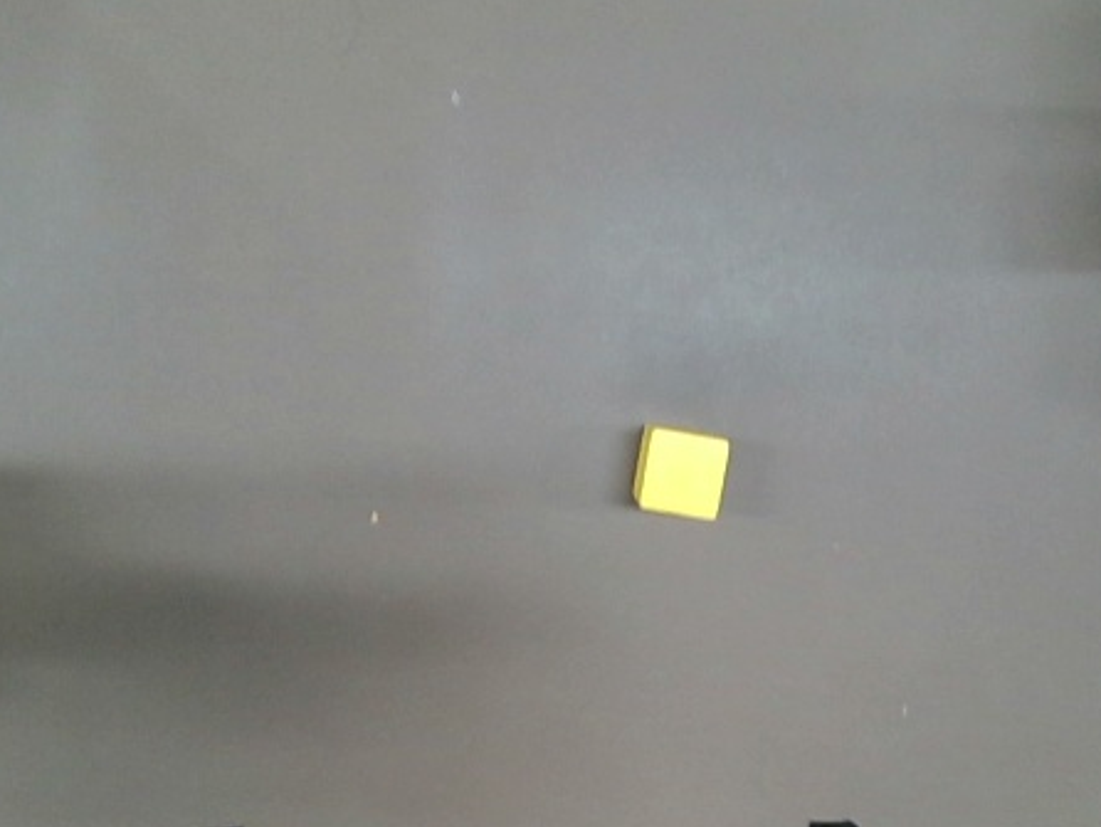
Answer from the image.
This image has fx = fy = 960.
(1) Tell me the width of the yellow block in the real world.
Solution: About 0.055 m
